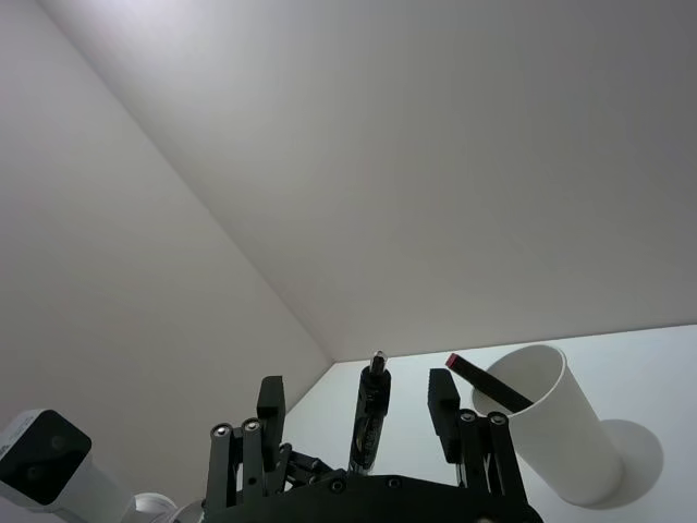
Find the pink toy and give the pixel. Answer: I don't see a pink toy.
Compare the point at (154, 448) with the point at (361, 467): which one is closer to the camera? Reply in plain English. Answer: The point at (361, 467) is nearer.
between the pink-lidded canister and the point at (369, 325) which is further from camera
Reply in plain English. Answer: I can't find the pink-lidded canister in this picture.
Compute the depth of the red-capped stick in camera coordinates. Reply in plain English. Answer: Somewhere near 0.372 m.
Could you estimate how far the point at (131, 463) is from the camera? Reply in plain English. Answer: The depth is 0.821 m.
